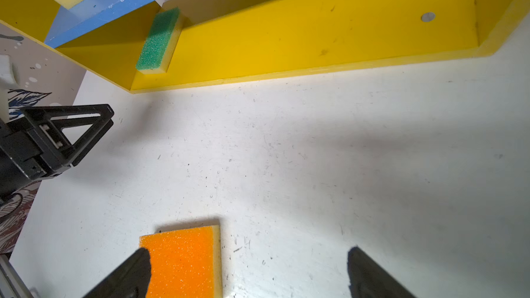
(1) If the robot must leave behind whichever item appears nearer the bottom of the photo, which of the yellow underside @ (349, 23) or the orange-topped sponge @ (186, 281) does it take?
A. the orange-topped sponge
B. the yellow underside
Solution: B
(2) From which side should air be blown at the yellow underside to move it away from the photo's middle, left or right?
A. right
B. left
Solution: B
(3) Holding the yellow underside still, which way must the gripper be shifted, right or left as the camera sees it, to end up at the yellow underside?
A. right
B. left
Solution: A
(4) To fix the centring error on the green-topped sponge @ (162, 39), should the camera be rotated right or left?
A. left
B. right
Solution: A
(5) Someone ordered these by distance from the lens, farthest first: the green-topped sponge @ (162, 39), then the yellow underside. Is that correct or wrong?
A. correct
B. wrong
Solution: A
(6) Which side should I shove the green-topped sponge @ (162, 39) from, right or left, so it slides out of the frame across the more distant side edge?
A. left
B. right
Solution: A
